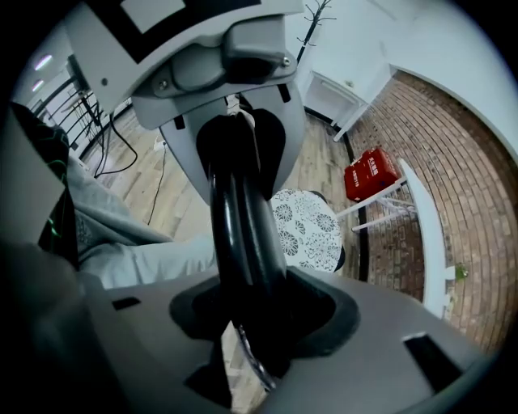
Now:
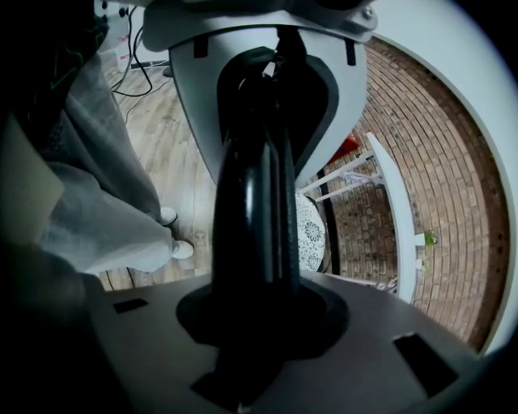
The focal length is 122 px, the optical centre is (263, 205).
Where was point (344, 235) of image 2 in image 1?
[375, 269]
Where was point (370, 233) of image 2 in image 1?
[401, 267]
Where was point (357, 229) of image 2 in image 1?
[389, 263]
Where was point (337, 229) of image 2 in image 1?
[369, 261]
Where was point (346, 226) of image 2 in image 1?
[378, 259]
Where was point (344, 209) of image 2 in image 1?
[379, 241]
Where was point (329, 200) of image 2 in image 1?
[365, 230]
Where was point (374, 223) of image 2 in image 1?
[407, 257]
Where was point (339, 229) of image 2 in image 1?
[371, 262]
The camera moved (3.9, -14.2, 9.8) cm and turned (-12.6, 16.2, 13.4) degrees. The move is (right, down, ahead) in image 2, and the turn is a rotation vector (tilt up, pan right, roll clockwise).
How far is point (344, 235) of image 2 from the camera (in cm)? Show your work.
Same point in image 1: (375, 269)
Lens distortion: too large to triangulate
Depth ≈ 98.4 cm
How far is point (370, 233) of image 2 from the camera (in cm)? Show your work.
Same point in image 1: (401, 267)
Lens distortion: too large to triangulate
Depth ≈ 76.7 cm
